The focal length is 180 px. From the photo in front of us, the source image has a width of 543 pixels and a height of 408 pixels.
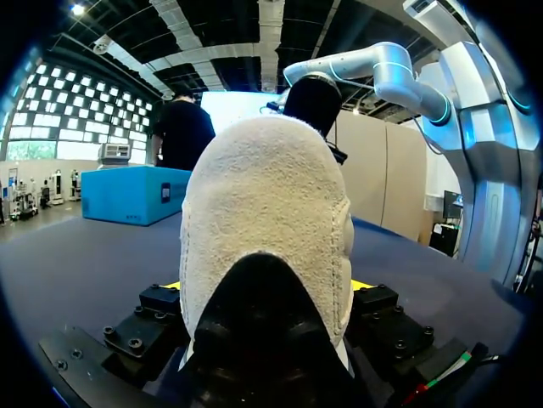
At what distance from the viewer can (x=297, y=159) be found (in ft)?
0.20

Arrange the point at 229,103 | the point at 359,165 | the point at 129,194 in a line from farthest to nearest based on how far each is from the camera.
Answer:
the point at 359,165, the point at 229,103, the point at 129,194

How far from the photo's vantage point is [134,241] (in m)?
0.25

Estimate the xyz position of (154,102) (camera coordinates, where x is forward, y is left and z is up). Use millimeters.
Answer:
(5121, 4565, 4182)

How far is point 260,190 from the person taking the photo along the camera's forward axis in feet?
0.19

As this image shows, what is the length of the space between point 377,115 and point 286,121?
21.561 feet

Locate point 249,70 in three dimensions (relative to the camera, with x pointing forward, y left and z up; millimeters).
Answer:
(4222, 602, 4104)

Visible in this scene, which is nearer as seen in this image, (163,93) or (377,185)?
(377,185)

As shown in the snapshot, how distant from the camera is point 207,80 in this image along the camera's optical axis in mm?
4447

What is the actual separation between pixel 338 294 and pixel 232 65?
225.52 inches

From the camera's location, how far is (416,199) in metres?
2.09

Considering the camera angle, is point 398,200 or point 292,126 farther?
point 398,200

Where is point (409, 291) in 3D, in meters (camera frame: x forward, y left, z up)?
(0.144, -0.161, -0.096)

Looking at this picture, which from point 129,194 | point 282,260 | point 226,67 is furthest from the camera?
point 226,67

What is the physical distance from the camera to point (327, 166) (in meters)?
0.06

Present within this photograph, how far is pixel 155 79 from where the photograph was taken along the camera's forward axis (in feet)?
12.48

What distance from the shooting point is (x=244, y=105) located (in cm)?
159.7

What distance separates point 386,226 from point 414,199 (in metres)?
0.68

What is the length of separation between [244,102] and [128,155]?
7.537 feet

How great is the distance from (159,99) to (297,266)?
7.93 m

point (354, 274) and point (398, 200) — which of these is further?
point (398, 200)

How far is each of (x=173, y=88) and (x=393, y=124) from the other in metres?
6.54

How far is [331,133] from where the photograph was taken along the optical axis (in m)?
2.04
